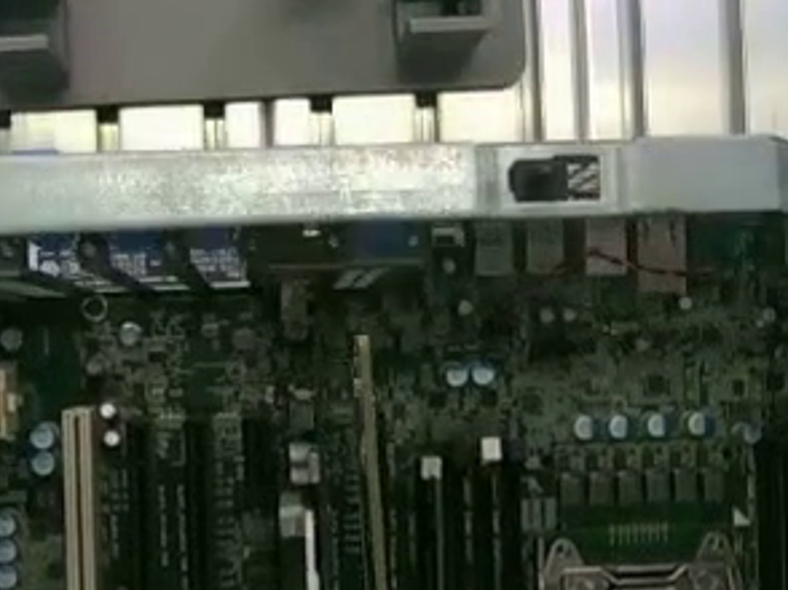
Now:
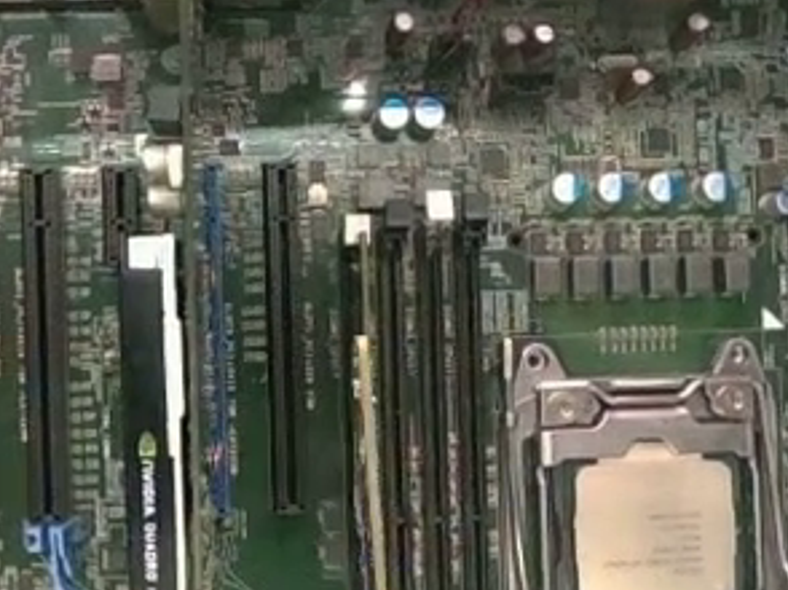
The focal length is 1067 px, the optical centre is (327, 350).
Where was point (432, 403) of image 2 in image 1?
[485, 584]
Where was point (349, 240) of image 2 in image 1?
[426, 474]
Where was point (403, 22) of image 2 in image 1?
[464, 307]
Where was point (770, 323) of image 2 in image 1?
[739, 520]
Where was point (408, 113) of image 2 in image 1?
[467, 373]
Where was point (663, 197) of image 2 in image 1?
[658, 433]
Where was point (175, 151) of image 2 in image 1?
[314, 456]
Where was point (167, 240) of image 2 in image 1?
[309, 510]
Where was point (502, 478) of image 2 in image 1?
out of view
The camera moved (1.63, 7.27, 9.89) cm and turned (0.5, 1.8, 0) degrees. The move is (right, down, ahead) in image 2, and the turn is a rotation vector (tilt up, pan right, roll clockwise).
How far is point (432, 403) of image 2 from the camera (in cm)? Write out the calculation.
Match in image 1: (485, 584)
Lens distortion: small
With the camera's turn undone = (485, 584) rotated by (-0.5, -1.8, 0) degrees = (451, 593)
Parallax in y = 593 - 403 = 190 px
Pixels from centre = 593 - 350 = 243 px
Depth = (focal length * move down - pixels from centre * move ahead) / parallax = (1067 * 7.27 - 243 * 9.89) / 190 = (7757.09 - 2403.27) / 190 = 5353.82 / 190 = 28.2 cm
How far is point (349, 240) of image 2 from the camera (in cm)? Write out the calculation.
Match in image 1: (426, 474)
Lens distortion: small
With the camera's turn undone = (426, 474) rotated by (-0.5, -1.8, 0) degrees = (392, 483)
Parallax in y = 483 - 240 = 243 px
Pixels from centre = 483 - 350 = 133 px
Depth = (focal length * move down - pixels from centre * move ahead) / parallax = (1067 * 7.27 - 133 * 9.89) / 243 = (7757.09 - 1315.37) / 243 = 6441.72 / 243 = 26.5 cm
